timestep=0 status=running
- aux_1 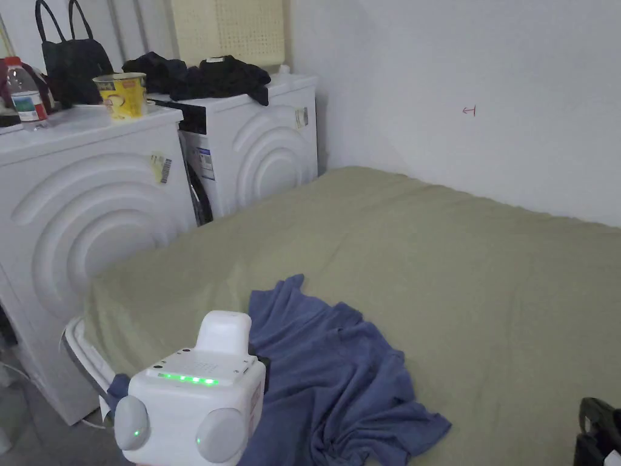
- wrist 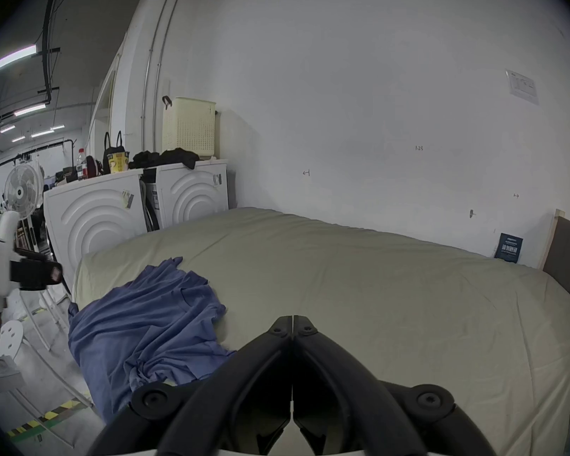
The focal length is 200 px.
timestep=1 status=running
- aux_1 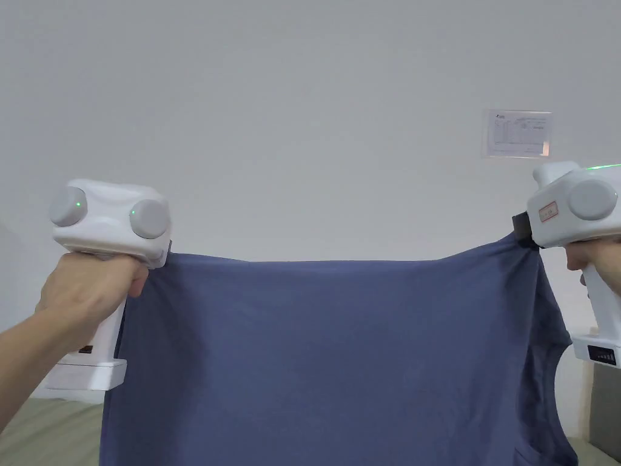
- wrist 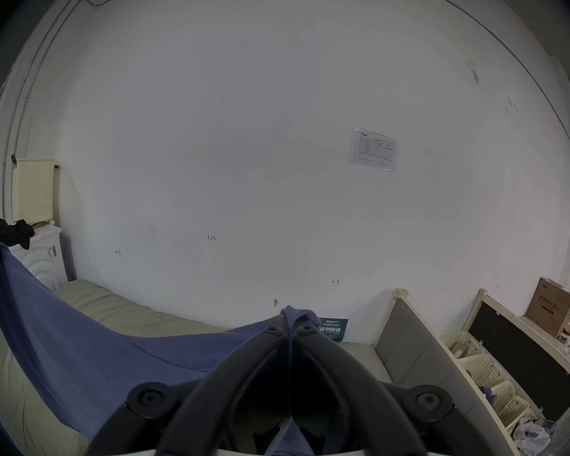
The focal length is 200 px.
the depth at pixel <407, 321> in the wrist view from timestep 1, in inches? 27.7 in
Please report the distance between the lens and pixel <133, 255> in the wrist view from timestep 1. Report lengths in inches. 36.8 in
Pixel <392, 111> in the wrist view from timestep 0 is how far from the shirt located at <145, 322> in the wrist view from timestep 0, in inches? 51.5 in
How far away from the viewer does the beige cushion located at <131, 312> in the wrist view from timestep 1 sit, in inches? 33.0 in
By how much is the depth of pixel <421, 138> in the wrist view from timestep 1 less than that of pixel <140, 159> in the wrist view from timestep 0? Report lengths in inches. 12.4 in
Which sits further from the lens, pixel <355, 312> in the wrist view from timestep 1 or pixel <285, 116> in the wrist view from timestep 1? pixel <355, 312> in the wrist view from timestep 1
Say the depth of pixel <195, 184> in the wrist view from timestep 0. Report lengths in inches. 47.3 in
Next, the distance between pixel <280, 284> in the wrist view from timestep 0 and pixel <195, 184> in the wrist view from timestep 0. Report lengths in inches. 38.5 in
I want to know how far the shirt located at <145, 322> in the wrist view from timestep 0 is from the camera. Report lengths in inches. 14.1 in
